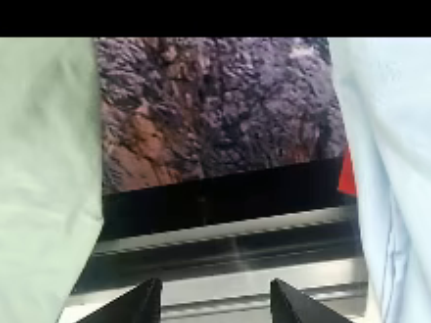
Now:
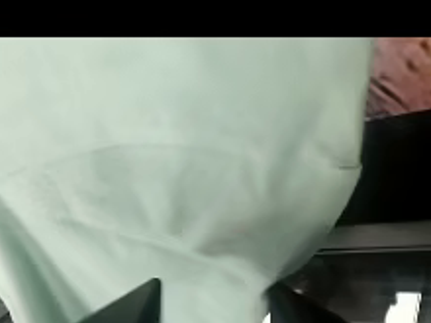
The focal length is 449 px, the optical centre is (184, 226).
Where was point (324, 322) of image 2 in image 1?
on the gripper
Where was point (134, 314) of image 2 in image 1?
on the gripper
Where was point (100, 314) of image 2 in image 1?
on the gripper
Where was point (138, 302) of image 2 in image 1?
on the gripper
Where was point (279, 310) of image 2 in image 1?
on the gripper
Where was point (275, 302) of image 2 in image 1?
on the gripper
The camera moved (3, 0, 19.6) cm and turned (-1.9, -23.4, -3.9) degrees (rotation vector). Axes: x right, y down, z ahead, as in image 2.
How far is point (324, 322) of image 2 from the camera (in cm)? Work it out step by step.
Match in image 1: it moves with the camera, so can't triangulate
Depth by eye ≈ 12.3 cm
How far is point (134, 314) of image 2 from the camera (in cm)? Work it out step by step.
Match in image 1: it moves with the camera, so can't triangulate
Depth by eye ≈ 12.9 cm
